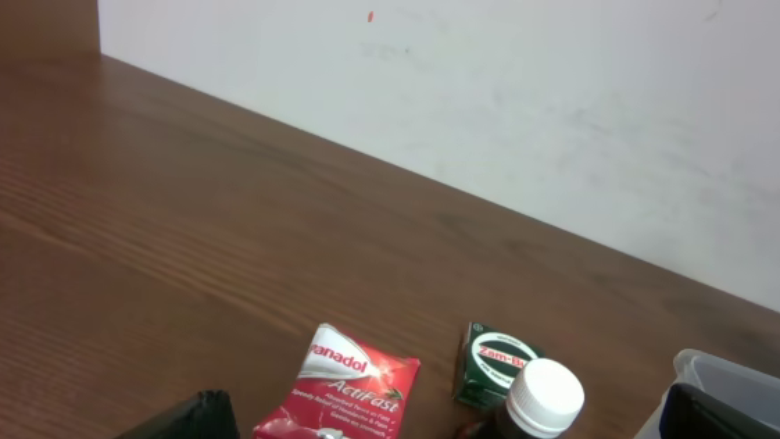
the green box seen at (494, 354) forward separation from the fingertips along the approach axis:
19.5 centimetres.
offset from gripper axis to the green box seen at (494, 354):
Right by 4.2 centimetres, down by 14.3 centimetres.
